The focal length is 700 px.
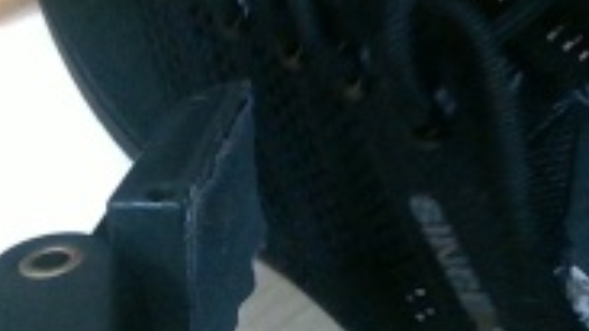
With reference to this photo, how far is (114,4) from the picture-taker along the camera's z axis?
16.1cm

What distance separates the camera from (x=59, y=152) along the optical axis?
205 millimetres

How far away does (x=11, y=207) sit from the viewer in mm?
202

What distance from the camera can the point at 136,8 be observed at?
0.505 ft

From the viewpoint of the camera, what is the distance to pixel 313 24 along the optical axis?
116 mm

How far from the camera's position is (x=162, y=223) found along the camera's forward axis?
7.2cm
